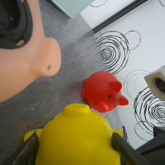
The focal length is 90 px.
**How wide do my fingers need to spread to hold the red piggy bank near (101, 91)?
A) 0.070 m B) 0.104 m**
B

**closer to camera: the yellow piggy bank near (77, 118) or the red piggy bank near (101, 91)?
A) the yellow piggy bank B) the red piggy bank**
A

